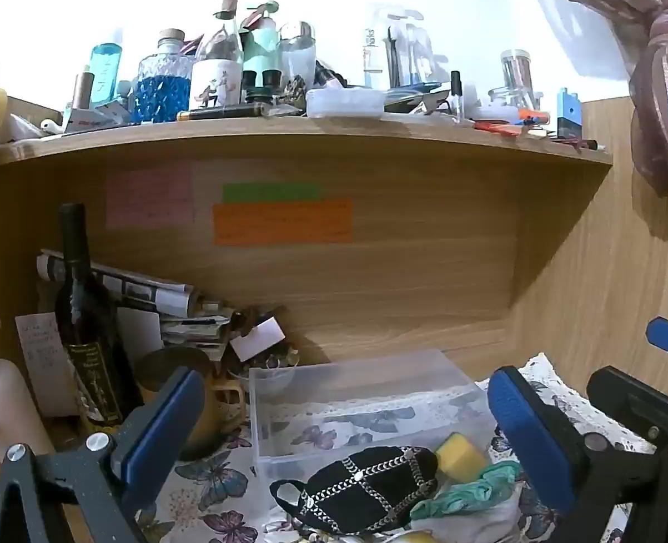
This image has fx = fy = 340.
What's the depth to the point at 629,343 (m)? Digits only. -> 0.32
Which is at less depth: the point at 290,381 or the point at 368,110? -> point at 368,110
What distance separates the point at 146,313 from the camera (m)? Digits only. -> 0.36
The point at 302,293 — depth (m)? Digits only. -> 0.52
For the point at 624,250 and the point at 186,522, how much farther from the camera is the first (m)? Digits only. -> 0.10
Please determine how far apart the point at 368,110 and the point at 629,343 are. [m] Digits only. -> 0.43
